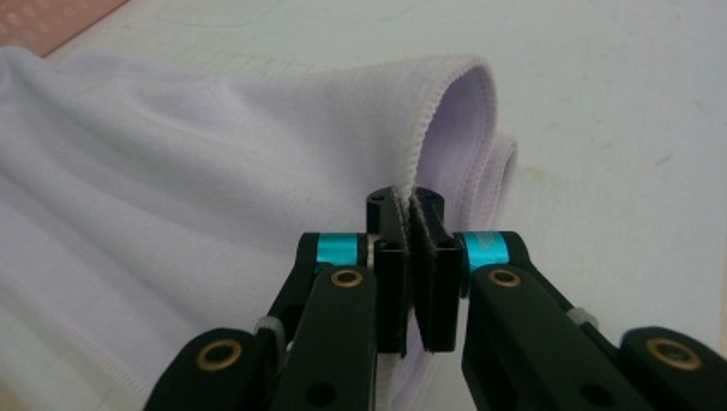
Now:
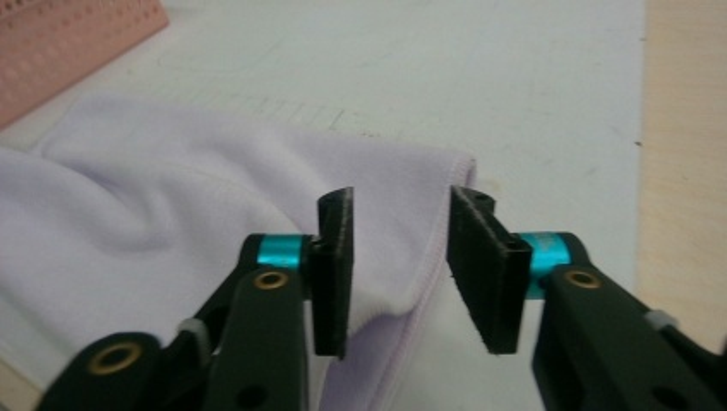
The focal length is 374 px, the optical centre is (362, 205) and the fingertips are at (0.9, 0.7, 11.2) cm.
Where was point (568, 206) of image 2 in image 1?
[632, 203]
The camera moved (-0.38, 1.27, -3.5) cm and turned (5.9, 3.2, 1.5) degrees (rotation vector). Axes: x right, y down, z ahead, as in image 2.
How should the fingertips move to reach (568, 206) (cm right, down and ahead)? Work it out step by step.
Match in image 1: (632, 203)
Lens distortion: small
With the camera's turn undone = (632, 203) rotated by (-5.9, -3.2, -1.5) degrees = (603, 234)
Parallax in x = 603 - 568 = 35 px
Pixels from centre = 603 - 362 = 241 px
Depth = (focal length * move right - pixels from centre * move ahead) / parallax = (374 * (-0.38) - 241 * (-3.5)) / 35 = (-142.12 - (-843.5)) / 35 = 701.38 / 35 = 20.0 cm
Right of the camera = (x - centre x) * depth / focal length = (568 - 362) * 20.0 / 374 = 11.0 cm
Down from the camera = (y - centre y) * depth / focal length = (206 - 205) * 20.0 / 374 = 0.1 cm
From the fingertips = (right, down, depth) - fingertips = (11.0, 0.1, 20.0) - (0.9, 0.7, 11.2) = (10.1, -0.6, 8.8) cm
Between the fingers? no
